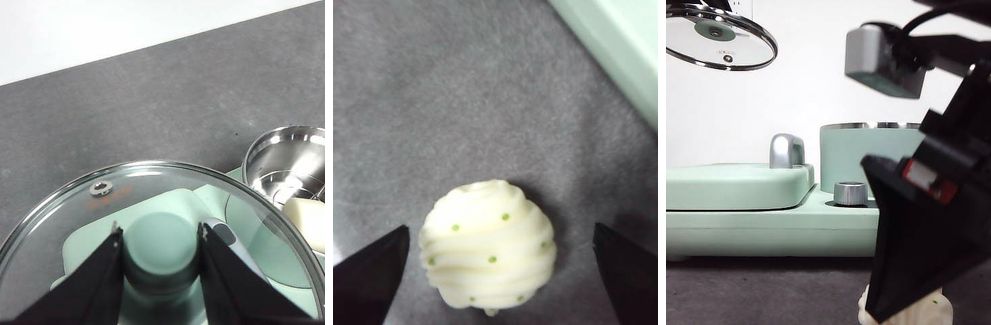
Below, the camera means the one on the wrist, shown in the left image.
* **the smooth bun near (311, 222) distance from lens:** 30.6 centimetres
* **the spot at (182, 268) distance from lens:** 9.9 centimetres
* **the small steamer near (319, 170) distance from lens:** 37.4 centimetres
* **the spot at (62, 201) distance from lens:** 16.9 centimetres
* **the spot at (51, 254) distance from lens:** 16.0 centimetres
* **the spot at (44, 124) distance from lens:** 51.7 centimetres
